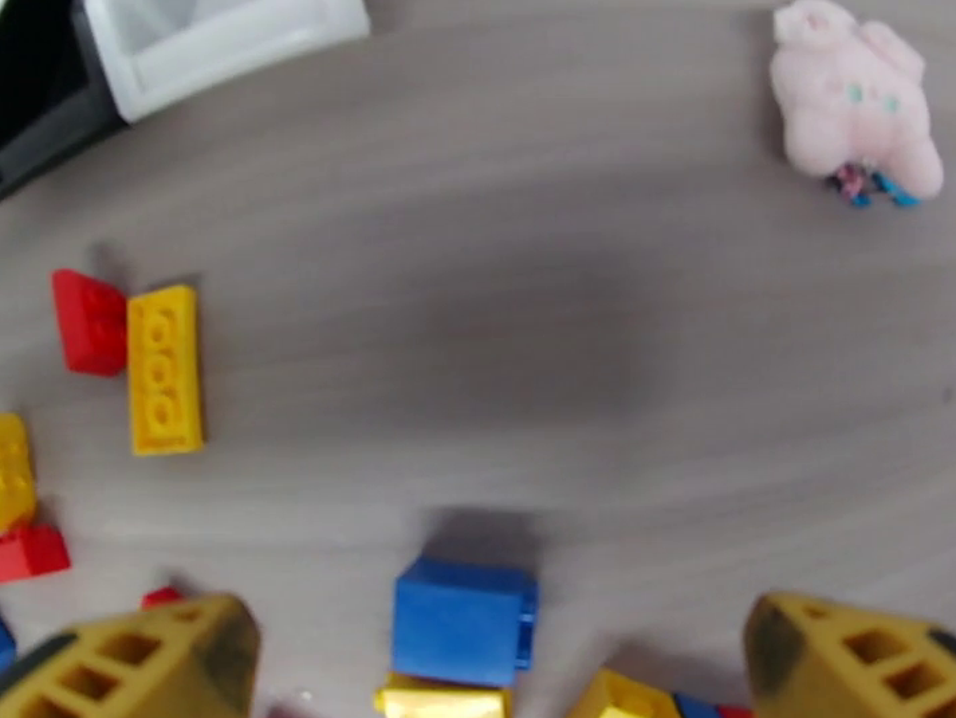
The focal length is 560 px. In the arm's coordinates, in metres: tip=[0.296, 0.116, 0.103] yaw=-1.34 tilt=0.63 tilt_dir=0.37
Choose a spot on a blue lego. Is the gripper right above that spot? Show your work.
Blue lego: pixel (461, 616)
Where the gripper would land: (541, 545)
Gap right in the image ≈ -0.021 m
Gap up in the image ≈ -0.017 m
Image right, in the arm's axes = (cos(yaw), sin(yaw)) = (cos(-1.34), sin(-1.34)) = (0.229, -0.973)
Image up, in the arm's axes = (-sin(yaw), cos(yaw)) = (0.973, 0.229)
Move = gap right * image right + gap up * image up = -0.021 * (0.229, -0.973) + (-0.017) * (0.973, 0.229) = (-0.021, 0.017) m
New position = tip + move = (0.296, 0.116) + (-0.021, 0.017) = (0.275, 0.133) m
Length of the move = sqrt((-0.021)^2 + 0.017^2) = 0.027 m
Lined up (within 0.02 m)? 0.027 >= 0.02, so no
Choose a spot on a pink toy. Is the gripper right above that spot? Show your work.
Pink toy: pixel (849, 91)
Where the gripper would land: (541, 545)
Gap right in the image ≈ 0.117 m
Gap up in the image ≈ 0.151 m
Image right, in the arm's axes = (cos(yaw), sin(yaw)) = (cos(-1.34), sin(-1.34)) = (0.229, -0.973)
Image up, in the arm's axes = (-sin(yaw), cos(yaw)) = (0.973, 0.229)
Move = gap right * image right + gap up * image up = 0.117 * (0.229, -0.973) + 0.151 * (0.973, 0.229) = (0.174, -0.079) m
New position = tip + move = (0.296, 0.116) + (0.174, -0.079) = (0.470, 0.037) m
Length of the move = sqrt(0.174^2 + (-0.079)^2) = 0.191 m
Lined up (within 0.02 m)? 0.191 >= 0.02, so no
